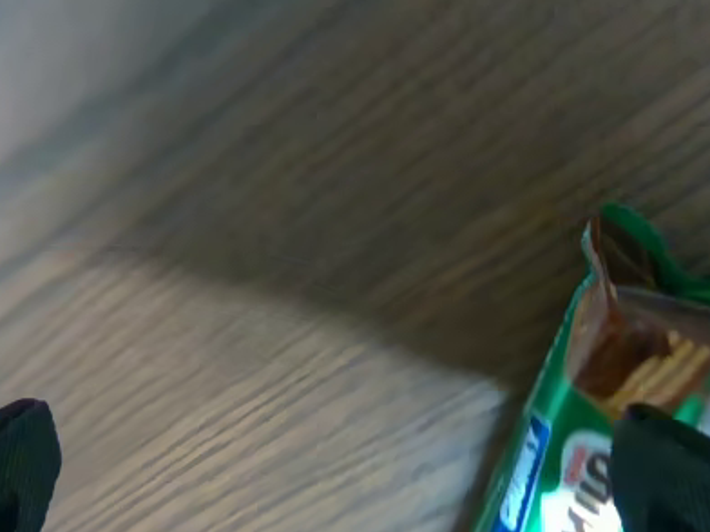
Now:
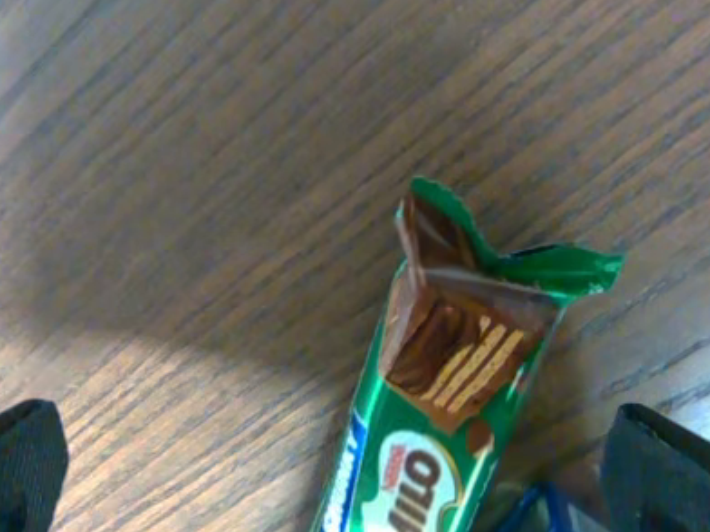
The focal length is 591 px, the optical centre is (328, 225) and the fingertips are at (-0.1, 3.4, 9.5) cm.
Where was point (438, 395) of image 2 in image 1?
[624, 401]
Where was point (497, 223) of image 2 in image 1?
[680, 249]
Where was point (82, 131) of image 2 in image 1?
[286, 142]
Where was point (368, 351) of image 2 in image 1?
[547, 357]
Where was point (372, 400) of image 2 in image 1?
[556, 402]
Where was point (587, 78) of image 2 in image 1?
out of view
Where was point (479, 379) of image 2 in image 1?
[666, 388]
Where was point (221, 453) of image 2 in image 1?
[387, 442]
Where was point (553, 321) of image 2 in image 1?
out of view
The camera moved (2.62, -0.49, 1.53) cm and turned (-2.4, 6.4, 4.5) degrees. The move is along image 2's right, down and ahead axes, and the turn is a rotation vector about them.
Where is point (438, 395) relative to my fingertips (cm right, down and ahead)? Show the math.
In image 1: (624, 401)
Lens distortion: small
With the camera's turn undone = (624, 401) rotated by (2.4, -6.4, -4.5) degrees = (554, 347)
Shift in x = 554 - 438 = 116 px
Pixels from centre = 554 - 328 = 226 px
Depth = (focal length * move right - pixels from centre * move ahead) / shift = (591 * 2.62 - 226 * 1.53) / 116 = (1548.42 - 345.78) / 116 = 1202.64 / 116 = 10.4 cm
Right of the camera = (x - centre x) * depth / focal length = (438 - 328) * 10.4 / 591 = 1.9 cm
Down from the camera = (y - centre y) * depth / focal length = (395 - 225) * 10.4 / 591 = 3.0 cm
From the fingertips = (right, down, depth) - fingertips = (1.9, 3.0, 10.4) - (-0.1, 3.4, 9.5) = (2.0, -0.4, 0.9) cm
Is that point where the fingertips would close? maybe
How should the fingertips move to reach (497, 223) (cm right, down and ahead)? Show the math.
In image 1: (680, 249)
Lens distortion: small
With the camera's turn undone = (680, 249) rotated by (2.4, -6.4, -4.5) degrees = (596, 200)
Shift in x = 596 - 497 = 99 px
Pixels from centre = 596 - 328 = 268 px
Depth = (focal length * move right - pixels from centre * move ahead) / shift = (591 * 2.62 - 268 * 1.53) / 99 = (1548.42 - 410.04) / 99 = 1138.38 / 99 = 11.5 cm
Right of the camera = (x - centre x) * depth / focal length = (497 - 328) * 11.5 / 591 = 3.3 cm
Down from the camera = (y - centre y) * depth / focal length = (223 - 225) * 11.5 / 591 = 0.0 cm
From the fingertips = (right, down, depth) - fingertips = (3.3, 0.0, 11.5) - (-0.1, 3.4, 9.5) = (3.4, -3.4, 2.0) cm
Is that point where the fingertips would close? no
